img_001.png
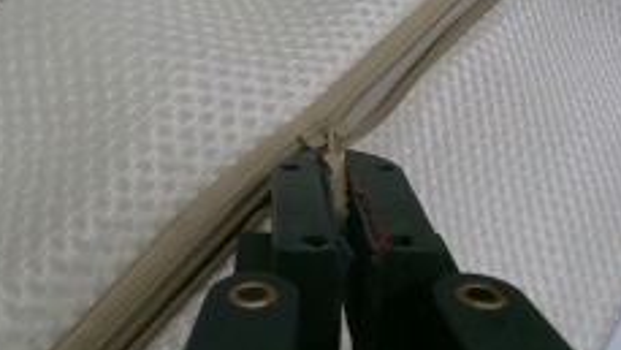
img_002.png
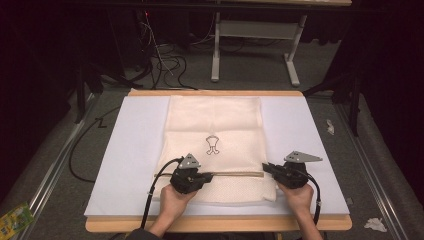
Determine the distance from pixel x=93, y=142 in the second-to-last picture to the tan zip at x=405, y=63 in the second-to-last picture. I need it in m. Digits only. 0.079
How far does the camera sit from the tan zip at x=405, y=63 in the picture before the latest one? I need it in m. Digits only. 0.150
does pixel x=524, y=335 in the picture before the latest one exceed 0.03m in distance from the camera yes
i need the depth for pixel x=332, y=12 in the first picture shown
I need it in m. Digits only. 0.146
